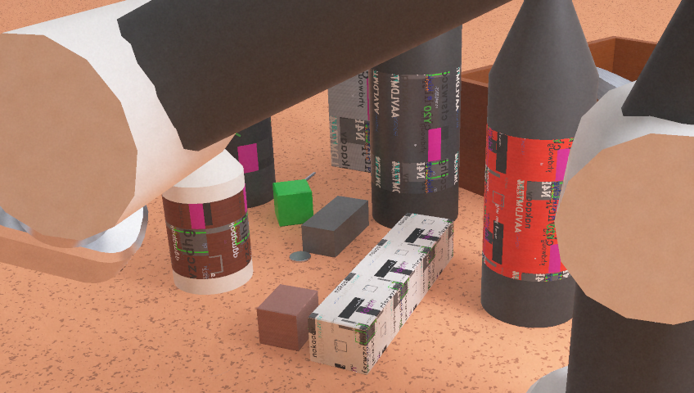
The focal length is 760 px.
Question: how far away is the bottle at pixel 209,228 from the camera in this shot
Answer: ~618 mm.

Question: Quick one: depth of the box at pixel 380,294?
Answer: ~556 mm.

Question: How far from the camera would you say the spot at 268,38 is?
Answer: ~303 mm.

Question: So how far away from us is the spot at 527,332 in this picture?
Answer: ~570 mm.

Question: Of the spot at 344,88 and the spot at 430,196, which sits deeper in the scene?
Answer: The spot at 344,88.

Question: Depth of the coin at pixel 299,256 from the viewer?
Answer: ~695 mm.

Question: How far back from the lens is the block at pixel 292,202?
Answer: ~753 mm.

